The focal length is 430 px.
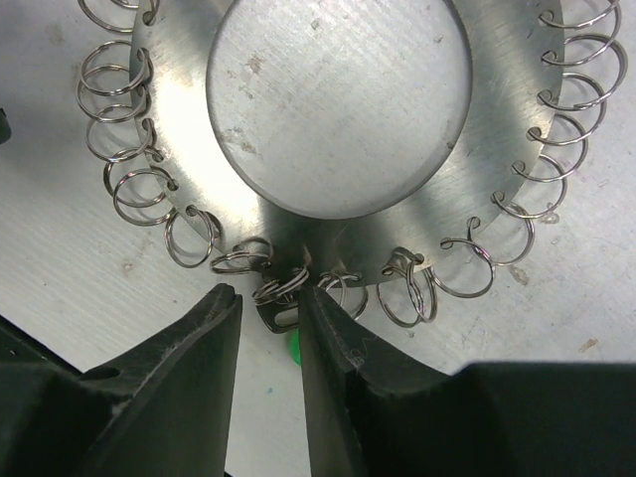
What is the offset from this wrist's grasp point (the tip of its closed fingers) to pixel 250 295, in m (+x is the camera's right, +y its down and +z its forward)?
(-0.010, 0.005, 0.024)

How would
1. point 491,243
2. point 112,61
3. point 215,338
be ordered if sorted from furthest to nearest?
1. point 491,243
2. point 112,61
3. point 215,338

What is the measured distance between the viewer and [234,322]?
0.131m

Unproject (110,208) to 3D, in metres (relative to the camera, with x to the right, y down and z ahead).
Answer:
(-0.080, -0.012, 0.160)

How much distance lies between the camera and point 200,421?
0.247 ft

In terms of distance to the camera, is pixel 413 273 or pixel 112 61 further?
pixel 413 273

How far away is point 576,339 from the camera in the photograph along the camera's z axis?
0.579ft

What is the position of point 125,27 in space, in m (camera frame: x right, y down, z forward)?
(-0.065, -0.071, 0.139)

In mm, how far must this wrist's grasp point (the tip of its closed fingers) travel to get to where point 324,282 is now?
28

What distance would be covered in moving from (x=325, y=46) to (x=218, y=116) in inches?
1.70

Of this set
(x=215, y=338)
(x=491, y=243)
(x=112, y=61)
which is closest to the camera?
(x=215, y=338)

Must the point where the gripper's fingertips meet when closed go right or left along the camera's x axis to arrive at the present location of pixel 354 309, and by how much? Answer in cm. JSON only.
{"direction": "right", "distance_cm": 3.2}

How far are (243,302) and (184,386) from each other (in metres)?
0.109

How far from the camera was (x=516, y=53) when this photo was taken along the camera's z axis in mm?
142

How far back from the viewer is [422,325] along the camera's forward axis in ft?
0.575

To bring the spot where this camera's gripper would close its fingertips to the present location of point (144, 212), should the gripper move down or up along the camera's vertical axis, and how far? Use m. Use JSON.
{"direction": "up", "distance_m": 0.028}

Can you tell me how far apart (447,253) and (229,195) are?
3.28 inches

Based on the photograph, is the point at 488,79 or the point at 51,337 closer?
the point at 488,79

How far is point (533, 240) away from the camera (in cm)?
16.3

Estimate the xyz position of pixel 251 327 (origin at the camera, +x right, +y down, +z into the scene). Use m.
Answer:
(-0.028, 0.037, 0.177)

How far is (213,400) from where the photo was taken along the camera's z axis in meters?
0.089

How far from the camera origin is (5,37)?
13.9 centimetres

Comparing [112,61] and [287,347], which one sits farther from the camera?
[287,347]

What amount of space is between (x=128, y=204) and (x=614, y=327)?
0.192 m

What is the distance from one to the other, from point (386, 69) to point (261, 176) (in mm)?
55

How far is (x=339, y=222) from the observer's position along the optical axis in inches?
6.31

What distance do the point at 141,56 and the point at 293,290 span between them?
10.1cm
